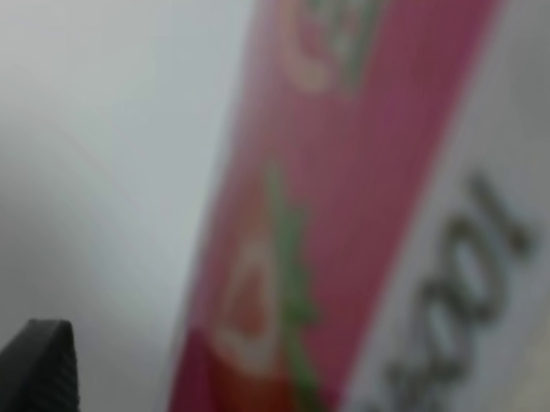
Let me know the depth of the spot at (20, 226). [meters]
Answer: The spot at (20, 226) sits about 0.239 m away.
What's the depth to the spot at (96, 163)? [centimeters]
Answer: It's roughly 26.3 cm from the lens.
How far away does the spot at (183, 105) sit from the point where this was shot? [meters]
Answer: 0.303 m from the camera.
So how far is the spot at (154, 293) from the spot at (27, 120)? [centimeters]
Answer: About 6.7 cm, straight-line.
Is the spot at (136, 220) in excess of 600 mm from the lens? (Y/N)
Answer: N
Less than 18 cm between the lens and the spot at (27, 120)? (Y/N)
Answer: N
